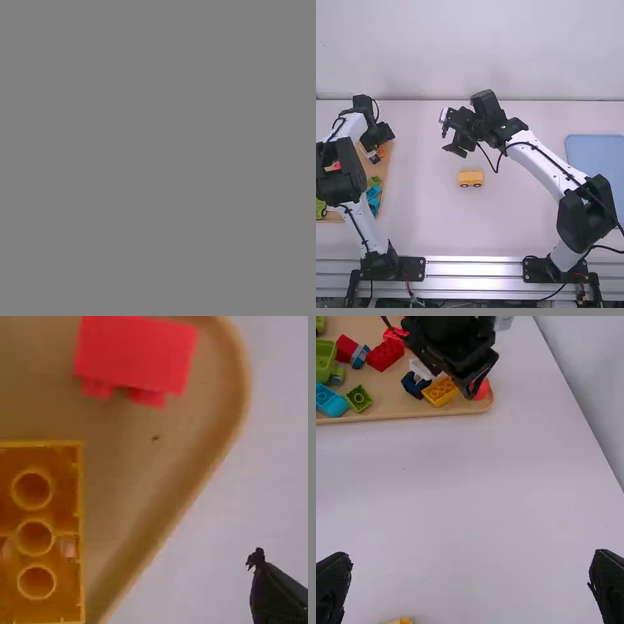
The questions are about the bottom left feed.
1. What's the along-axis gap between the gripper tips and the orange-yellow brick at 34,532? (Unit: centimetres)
approx. 2.9 centimetres
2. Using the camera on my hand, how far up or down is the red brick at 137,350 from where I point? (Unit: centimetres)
5.2 centimetres up
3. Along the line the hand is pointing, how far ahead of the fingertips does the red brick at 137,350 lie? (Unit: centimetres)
approx. 3.5 centimetres
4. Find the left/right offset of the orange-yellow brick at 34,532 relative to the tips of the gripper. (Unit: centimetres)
2.9 centimetres left
